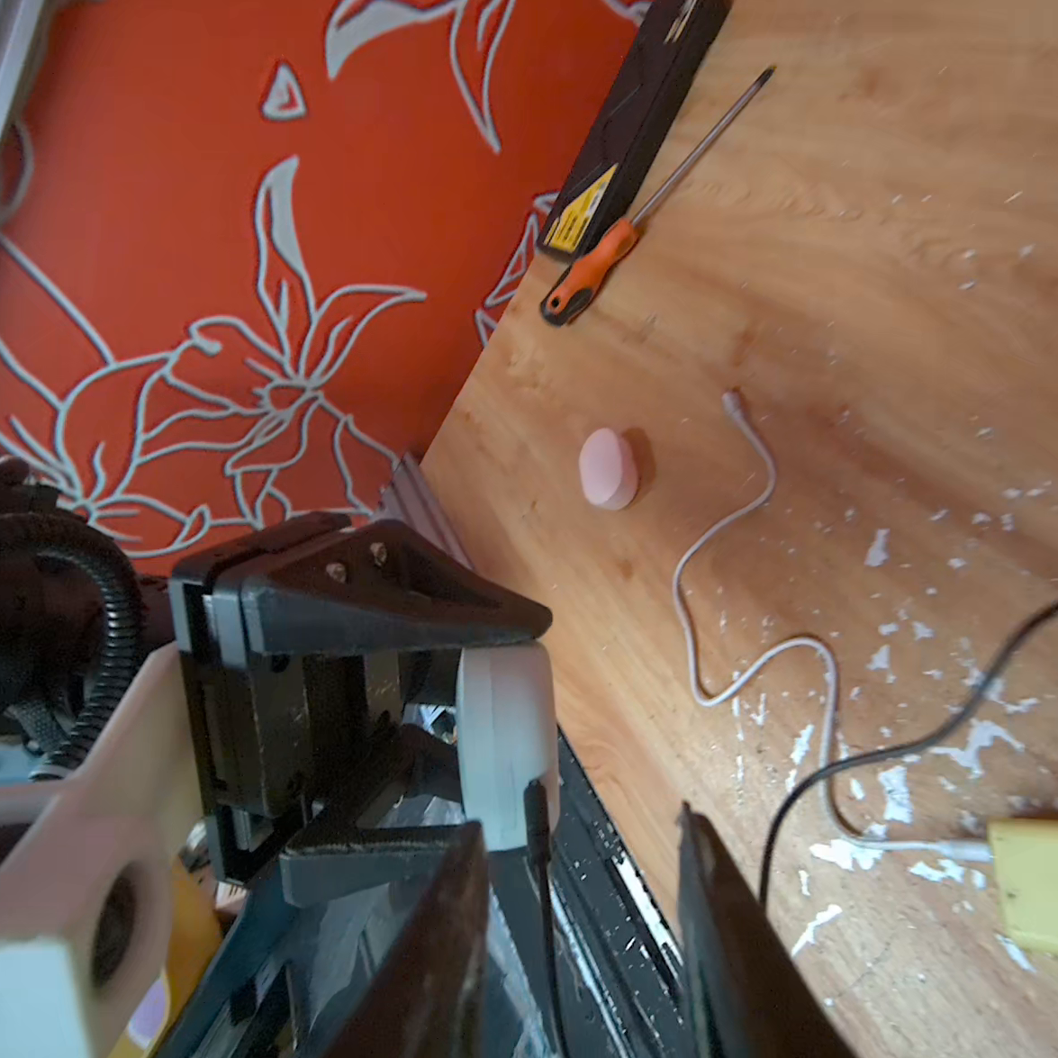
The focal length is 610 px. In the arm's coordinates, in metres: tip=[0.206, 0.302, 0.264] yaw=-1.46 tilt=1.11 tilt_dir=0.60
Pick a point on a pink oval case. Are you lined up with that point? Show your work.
Pink oval case: pixel (610, 467)
Spot straight below the gripper: (987, 833)
Gap right in the picture ~ -0.185 m
Gap up in the picture ~ 0.223 m
Picture right, in the arm's axes = (cos(yaw), sin(yaw)) = (cos(-1.46), sin(-1.46)) = (0.111, -0.994)
Picture up, in the arm's axes = (-sin(yaw), cos(yaw)) = (0.994, 0.111)
Move = gap right * picture right + gap up * picture up = -0.185 * (0.111, -0.994) + 0.223 * (0.994, 0.111) = (0.201, 0.209) m
Goal = tip + move = (0.206, 0.302) + (0.201, 0.209) = (0.407, 0.511) m
Distance to move = sqrt(0.201**2 + 0.209**2) = 0.290 m
Lined up (within 0.02 m)? 0.290 >= 0.02, so no
